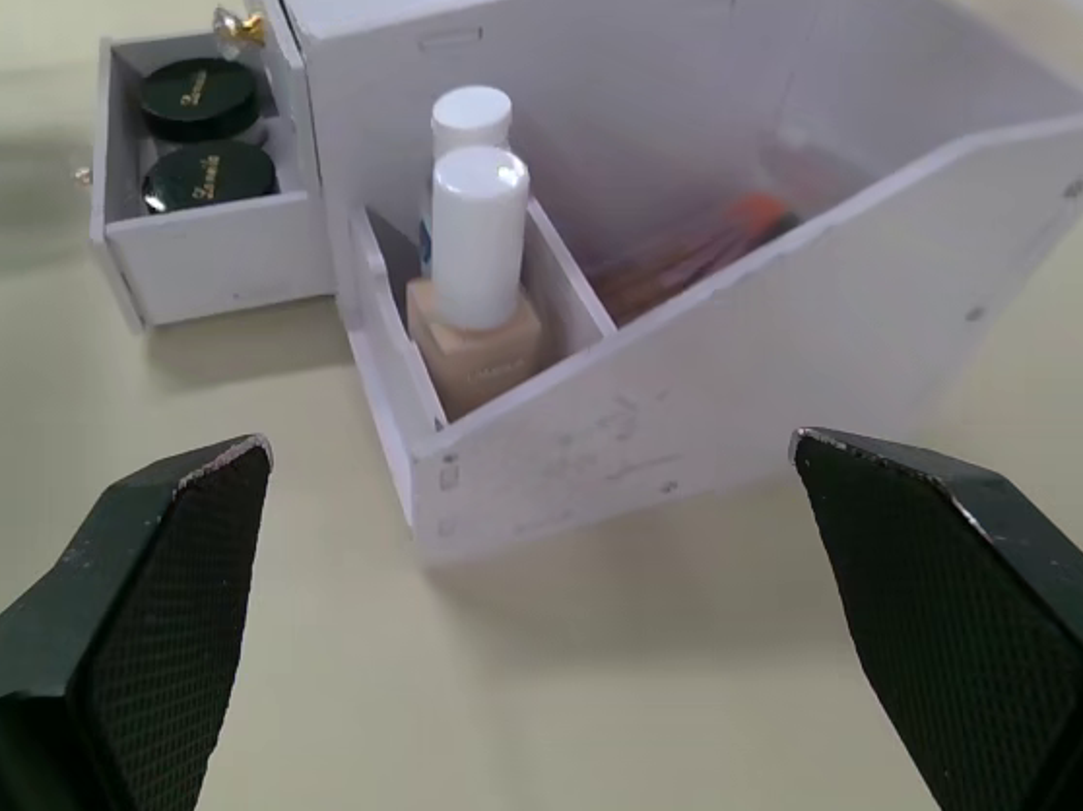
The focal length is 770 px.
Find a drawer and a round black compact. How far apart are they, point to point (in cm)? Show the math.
Drawer: at (253, 253), depth ~ 29.2 cm
Round black compact: at (214, 171), depth ~ 30.8 cm
Difference in the image plane ~ 4.1 cm
Depth difference = 30.8 - 29.2 = 1.6 cm
Straight-line distance = sqrt(difference in the image plane**2 + depth difference**2) = sqrt(4.1**2 + 1.6**2) = 4.4 cm
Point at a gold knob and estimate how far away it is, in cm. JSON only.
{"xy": [239, 33], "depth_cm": 30.0}
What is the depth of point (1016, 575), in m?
0.064
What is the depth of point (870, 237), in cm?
18.8
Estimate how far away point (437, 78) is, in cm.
24.6
